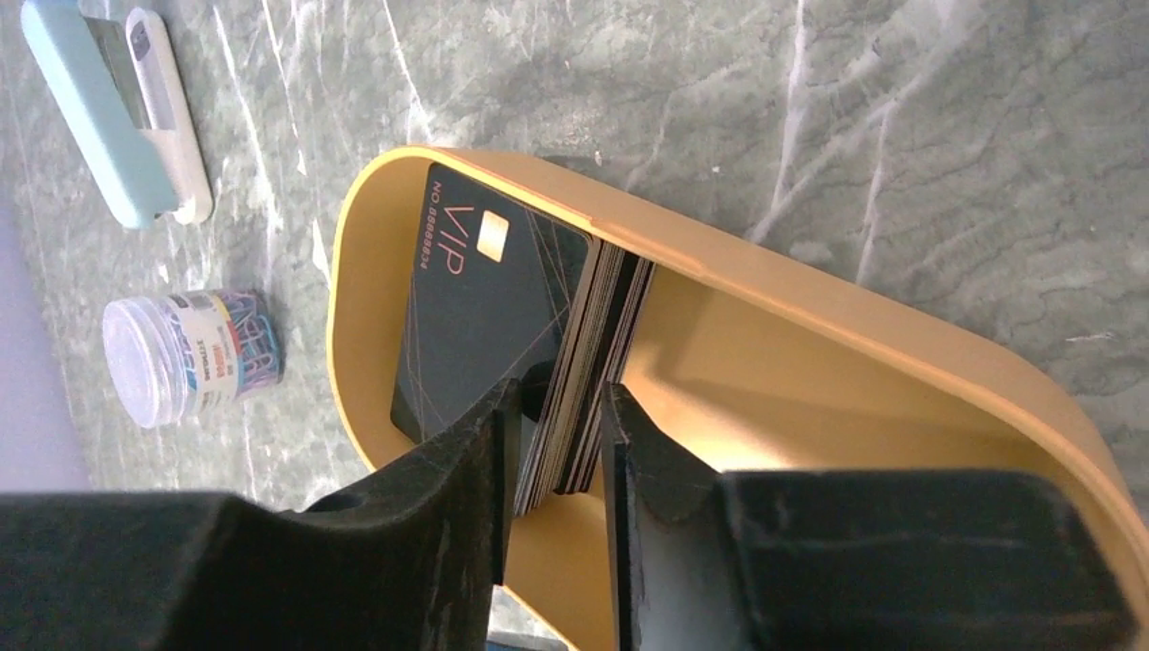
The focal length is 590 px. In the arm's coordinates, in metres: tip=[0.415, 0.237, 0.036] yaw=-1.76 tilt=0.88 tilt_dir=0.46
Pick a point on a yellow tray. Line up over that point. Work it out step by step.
Yellow tray: at (791, 373)
Spot straight below the gripper: (562, 396)
Error right in the image ≈ 0.049 m
Error up in the image ≈ 0.008 m
Image right, in the arm's axes = (cos(yaw), sin(yaw)) = (cos(-1.76), sin(-1.76)) = (-0.188, -0.982)
Image up, in the arm's axes = (-sin(yaw), cos(yaw)) = (0.982, -0.188)
Move = error right × image right + error up × image up = 0.049 × (-0.188, -0.982) + 0.008 × (0.982, -0.188) = (-0.001, -0.050) m
Target = tip + move = (0.415, 0.237) + (-0.001, -0.050) = (0.414, 0.187) m
Distance to move = √((-0.001)² + (-0.050)²) = 0.050 m
Lined up to begin with (within 0.02 m)? 0.050 ≥ 0.02, so no
